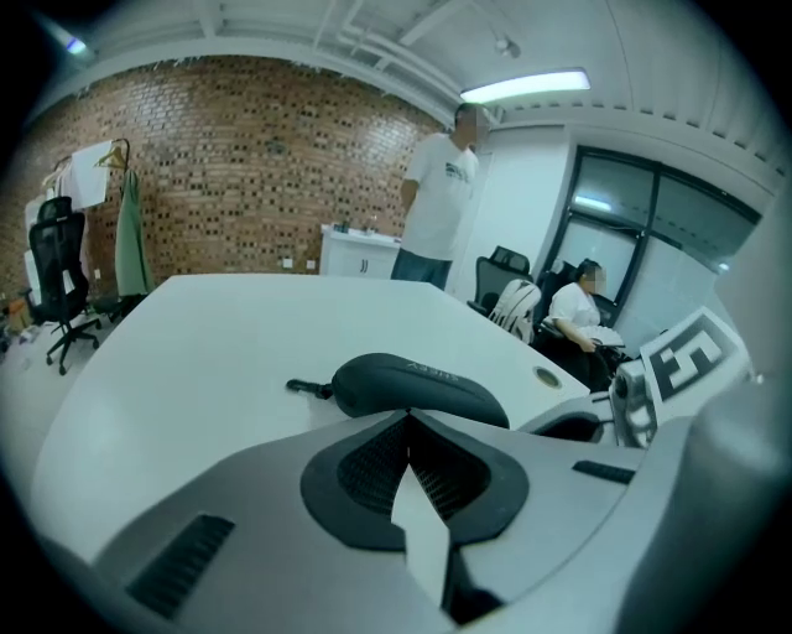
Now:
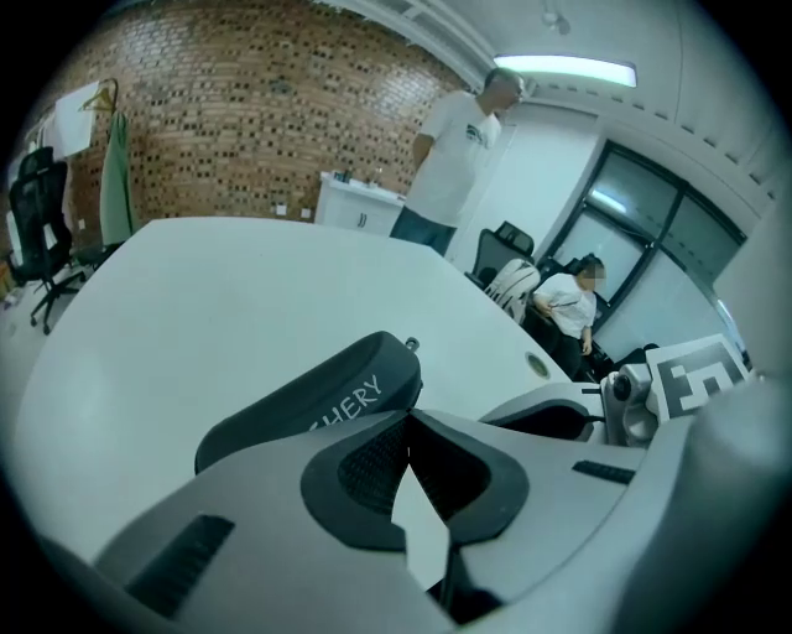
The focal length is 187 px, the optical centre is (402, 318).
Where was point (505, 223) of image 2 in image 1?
[498, 248]
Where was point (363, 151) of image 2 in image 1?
[357, 202]
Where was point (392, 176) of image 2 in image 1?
[387, 221]
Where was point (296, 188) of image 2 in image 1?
[300, 242]
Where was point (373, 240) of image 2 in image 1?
[375, 284]
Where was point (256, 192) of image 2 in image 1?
[263, 247]
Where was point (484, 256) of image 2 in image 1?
[483, 283]
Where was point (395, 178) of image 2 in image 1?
[389, 223]
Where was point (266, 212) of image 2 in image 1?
[274, 266]
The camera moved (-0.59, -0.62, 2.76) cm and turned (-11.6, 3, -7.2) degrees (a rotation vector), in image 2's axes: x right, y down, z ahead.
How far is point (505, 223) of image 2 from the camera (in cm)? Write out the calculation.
In image 1: (498, 248)
Lens distortion: too large to triangulate
Depth ≈ 121.5 cm
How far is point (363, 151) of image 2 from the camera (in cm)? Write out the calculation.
In image 1: (357, 202)
Lens distortion: too large to triangulate
Depth ≈ 142.6 cm
